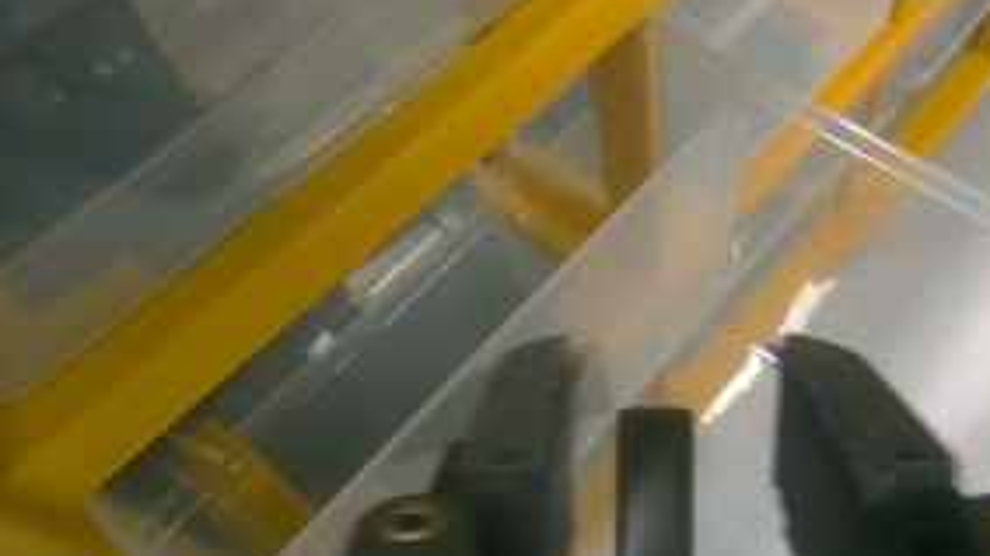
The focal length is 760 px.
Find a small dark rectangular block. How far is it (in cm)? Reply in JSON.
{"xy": [655, 540], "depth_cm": 16.2}
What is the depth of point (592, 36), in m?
0.123
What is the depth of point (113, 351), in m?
0.094
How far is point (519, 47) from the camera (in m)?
0.115
